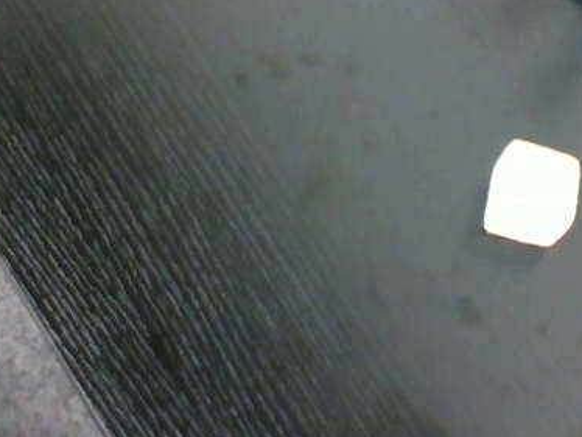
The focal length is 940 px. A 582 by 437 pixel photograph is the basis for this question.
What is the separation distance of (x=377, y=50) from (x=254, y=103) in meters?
0.07

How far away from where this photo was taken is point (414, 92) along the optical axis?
0.47 meters

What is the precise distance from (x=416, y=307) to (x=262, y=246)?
0.241ft

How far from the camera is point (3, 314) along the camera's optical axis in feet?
3.74

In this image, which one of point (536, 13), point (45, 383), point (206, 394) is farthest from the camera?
point (45, 383)

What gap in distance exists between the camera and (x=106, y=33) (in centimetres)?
45.2

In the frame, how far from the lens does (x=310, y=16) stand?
18.72 inches

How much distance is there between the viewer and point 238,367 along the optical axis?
1.284 feet

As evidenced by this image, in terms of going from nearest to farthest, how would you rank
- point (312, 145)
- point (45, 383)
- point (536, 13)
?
point (312, 145) < point (536, 13) < point (45, 383)

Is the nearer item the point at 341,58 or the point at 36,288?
the point at 36,288

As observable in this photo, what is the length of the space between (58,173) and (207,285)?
0.270ft

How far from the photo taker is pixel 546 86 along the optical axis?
481 millimetres

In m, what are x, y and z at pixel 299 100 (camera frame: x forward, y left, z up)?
(0.453, -0.004, 0.057)

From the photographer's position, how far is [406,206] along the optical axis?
43.6cm

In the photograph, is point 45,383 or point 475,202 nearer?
point 475,202

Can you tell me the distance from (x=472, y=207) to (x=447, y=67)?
0.262 ft

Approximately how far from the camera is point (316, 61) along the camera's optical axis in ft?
1.52

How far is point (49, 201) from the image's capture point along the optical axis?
41.1cm

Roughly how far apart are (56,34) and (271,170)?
0.392 ft

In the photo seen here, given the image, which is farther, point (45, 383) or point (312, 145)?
point (45, 383)

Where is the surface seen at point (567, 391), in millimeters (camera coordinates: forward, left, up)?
(409, -121, -76)

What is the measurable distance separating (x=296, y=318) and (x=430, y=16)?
0.607 ft

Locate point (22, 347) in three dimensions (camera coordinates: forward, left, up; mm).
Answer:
(1126, 313, -151)
